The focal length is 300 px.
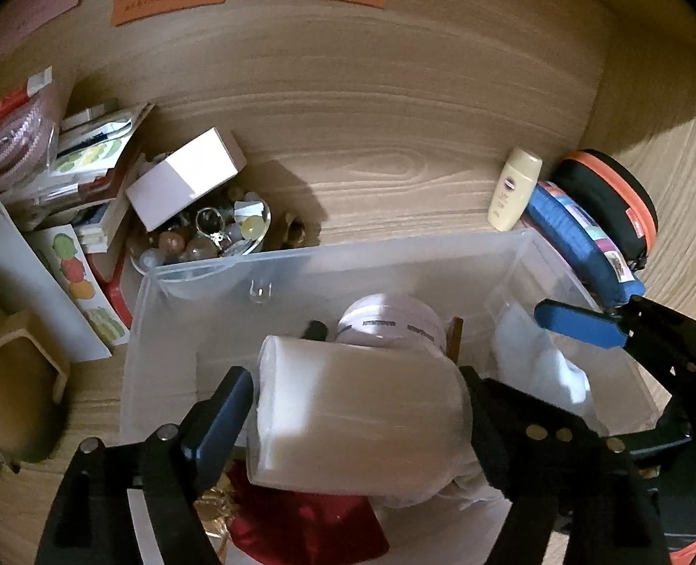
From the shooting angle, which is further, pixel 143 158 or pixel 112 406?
pixel 143 158

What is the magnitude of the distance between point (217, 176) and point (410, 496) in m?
0.188

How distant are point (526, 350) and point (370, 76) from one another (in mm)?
228

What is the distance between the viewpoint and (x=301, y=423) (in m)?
0.088

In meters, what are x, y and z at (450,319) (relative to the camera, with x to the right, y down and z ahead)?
(0.080, 0.028, 0.226)

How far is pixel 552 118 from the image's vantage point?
0.266 m

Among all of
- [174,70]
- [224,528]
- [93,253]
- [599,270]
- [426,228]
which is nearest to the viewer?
[224,528]

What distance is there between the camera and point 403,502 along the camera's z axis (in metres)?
0.095

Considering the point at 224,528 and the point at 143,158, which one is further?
the point at 143,158

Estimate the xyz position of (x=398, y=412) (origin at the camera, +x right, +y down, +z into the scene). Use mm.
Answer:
(17, 43, 93)

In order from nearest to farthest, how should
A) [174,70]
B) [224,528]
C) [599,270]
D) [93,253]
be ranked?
1. [224,528]
2. [93,253]
3. [174,70]
4. [599,270]

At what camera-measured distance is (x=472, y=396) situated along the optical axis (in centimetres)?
9.4

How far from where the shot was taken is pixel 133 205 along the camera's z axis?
15.2cm

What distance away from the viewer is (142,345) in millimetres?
111

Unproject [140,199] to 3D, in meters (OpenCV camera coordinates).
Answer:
(-0.129, -0.052, 0.151)

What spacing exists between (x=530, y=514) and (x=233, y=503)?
0.118 meters

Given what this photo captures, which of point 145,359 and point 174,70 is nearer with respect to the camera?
point 145,359

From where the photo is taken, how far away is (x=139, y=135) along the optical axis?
175 millimetres

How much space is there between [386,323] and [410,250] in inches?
2.08

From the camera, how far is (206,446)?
6.9 cm

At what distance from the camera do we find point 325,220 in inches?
11.51

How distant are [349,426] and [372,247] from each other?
99mm

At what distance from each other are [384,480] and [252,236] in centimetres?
15.9
